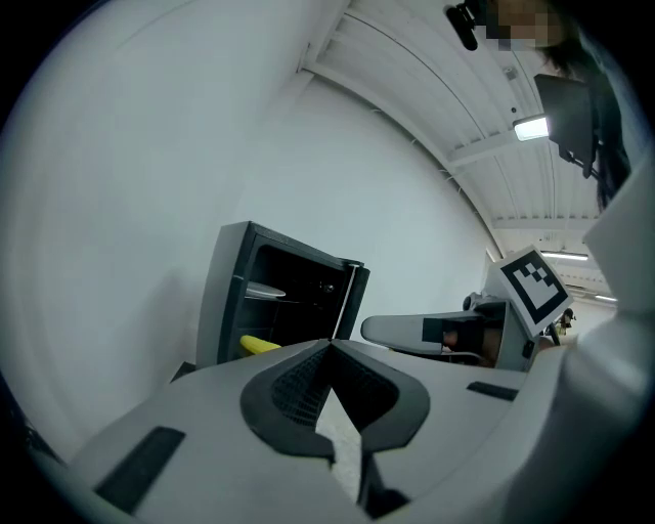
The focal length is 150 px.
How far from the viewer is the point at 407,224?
1392 millimetres

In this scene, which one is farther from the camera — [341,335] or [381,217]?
[381,217]

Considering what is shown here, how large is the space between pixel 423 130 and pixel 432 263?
5.010ft

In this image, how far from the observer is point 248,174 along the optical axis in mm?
857

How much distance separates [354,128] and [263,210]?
1111 mm

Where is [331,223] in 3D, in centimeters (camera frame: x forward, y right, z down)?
(111.7, 2.1, -28.8)

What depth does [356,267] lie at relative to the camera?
1.680 ft

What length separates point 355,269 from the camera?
1.679 ft

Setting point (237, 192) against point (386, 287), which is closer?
point (237, 192)

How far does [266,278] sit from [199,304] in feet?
1.937

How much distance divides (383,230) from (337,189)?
1.732ft

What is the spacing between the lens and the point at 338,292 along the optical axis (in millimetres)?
523

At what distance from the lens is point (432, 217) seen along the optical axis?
1529 millimetres

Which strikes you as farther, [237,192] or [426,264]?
[426,264]

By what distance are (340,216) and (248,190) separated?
2.193 ft

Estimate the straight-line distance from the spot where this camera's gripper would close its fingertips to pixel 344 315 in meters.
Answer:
0.419

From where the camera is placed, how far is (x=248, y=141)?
32.41 inches

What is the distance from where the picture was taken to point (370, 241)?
1.251 m

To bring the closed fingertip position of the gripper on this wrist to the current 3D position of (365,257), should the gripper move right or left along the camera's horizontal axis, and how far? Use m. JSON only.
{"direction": "right", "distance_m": 0.302}

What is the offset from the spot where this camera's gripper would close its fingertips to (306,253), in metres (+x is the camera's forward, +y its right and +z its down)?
(0.272, -0.062, -0.076)

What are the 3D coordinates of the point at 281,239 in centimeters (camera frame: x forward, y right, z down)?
(32.7, -10.1, -4.9)

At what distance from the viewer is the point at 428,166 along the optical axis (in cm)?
148.4

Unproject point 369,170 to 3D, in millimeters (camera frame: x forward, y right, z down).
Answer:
(1202, 363, -803)

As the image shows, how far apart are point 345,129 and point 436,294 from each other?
203.2 cm

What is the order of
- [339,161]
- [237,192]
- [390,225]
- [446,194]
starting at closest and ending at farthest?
[237,192], [339,161], [390,225], [446,194]

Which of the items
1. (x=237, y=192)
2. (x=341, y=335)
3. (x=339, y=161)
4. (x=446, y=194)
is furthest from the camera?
(x=446, y=194)

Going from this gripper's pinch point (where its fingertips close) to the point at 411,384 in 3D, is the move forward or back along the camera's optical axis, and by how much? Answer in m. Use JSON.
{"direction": "back", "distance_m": 0.060}
